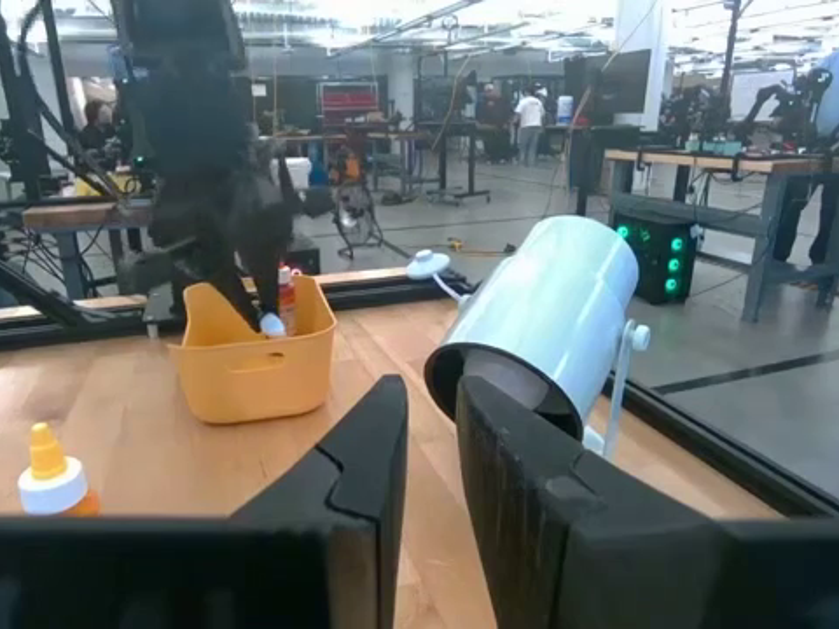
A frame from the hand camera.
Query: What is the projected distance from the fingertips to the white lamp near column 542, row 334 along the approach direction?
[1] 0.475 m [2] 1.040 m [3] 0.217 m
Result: 3
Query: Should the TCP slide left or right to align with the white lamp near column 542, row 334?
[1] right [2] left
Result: 1
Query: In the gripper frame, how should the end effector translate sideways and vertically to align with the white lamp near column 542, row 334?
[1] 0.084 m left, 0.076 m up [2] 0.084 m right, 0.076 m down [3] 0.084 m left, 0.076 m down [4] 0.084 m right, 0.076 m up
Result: 2
